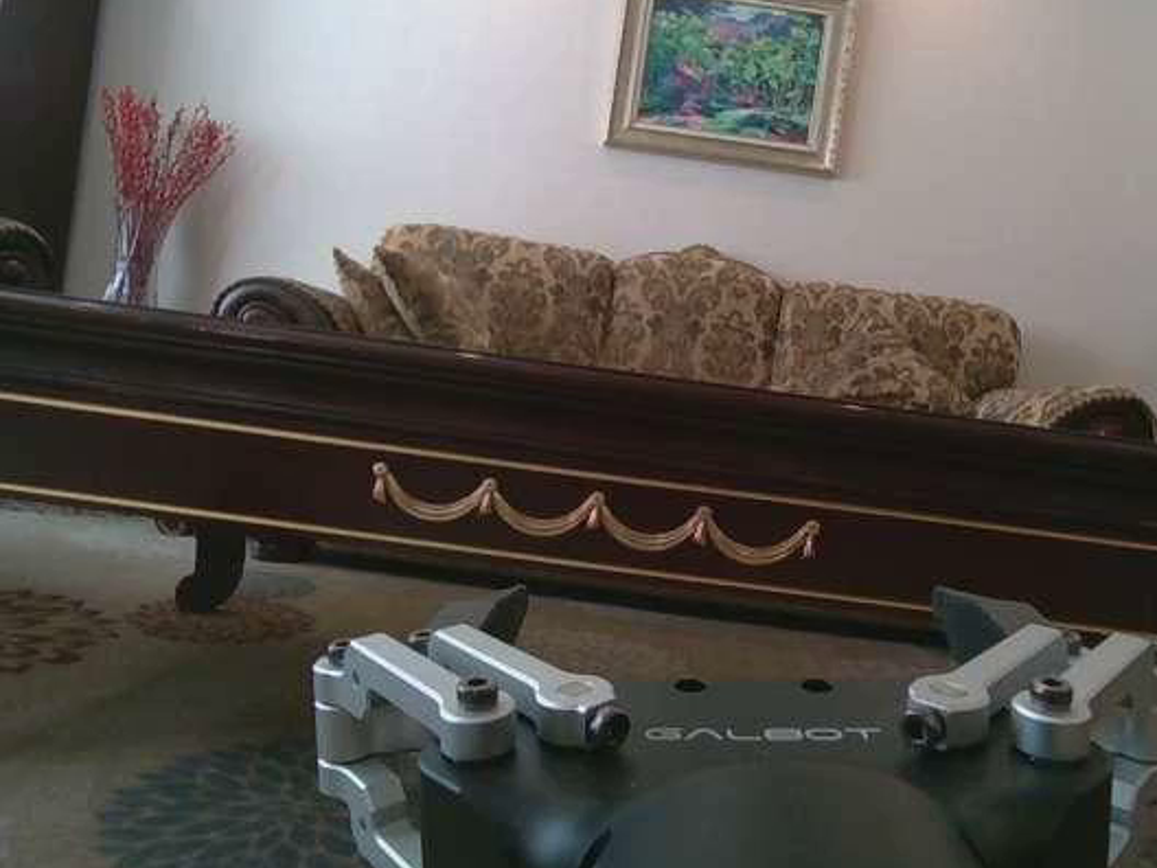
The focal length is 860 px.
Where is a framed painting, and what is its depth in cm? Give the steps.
Pixel: (732, 60)
Edges: (622, 52), (847, 84)
Span in pixels = sqrt((847 - 622)^2 + (84 - 52)^2) = 227 px
Real span ≈ 78.2 cm
Distance from the camera = focal length * real span / span in pixels = 860 * 78.2 / 227 = 296.3 cm
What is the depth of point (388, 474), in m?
0.862
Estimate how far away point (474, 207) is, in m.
2.938
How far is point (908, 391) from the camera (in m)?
2.419
